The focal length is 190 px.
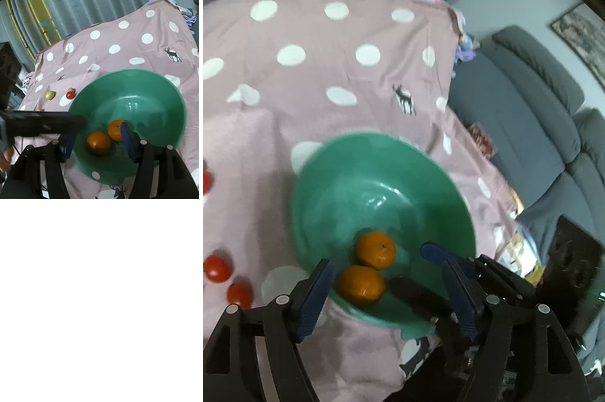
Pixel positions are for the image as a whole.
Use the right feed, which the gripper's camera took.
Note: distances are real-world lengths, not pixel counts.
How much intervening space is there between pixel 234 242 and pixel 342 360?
0.535 feet

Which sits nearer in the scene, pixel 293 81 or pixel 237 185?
pixel 237 185

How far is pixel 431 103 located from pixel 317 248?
0.547m

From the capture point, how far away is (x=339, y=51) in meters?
0.355

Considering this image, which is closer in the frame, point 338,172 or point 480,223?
point 338,172

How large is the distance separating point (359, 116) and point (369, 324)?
0.342 m

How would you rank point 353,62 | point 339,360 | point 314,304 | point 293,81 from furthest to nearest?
point 353,62, point 293,81, point 339,360, point 314,304

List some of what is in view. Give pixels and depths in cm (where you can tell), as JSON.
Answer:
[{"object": "green bowl", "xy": [335, 173], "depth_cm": 21.0}, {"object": "grey sofa", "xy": [545, 102]}]

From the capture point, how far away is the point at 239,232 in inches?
5.45

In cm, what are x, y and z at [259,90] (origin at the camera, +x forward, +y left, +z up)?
(22.2, 25.0, 20.3)

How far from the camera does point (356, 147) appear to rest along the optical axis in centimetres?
20.8

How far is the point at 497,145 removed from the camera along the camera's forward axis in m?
0.600

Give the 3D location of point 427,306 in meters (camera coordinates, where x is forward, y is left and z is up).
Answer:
(0.104, -0.015, -0.064)

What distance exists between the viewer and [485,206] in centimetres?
49.5

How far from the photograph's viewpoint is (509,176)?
60.5cm

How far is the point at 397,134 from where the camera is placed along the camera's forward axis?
38.6 cm

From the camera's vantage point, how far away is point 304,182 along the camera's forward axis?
0.143 m

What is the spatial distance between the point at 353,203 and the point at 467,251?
0.513 ft
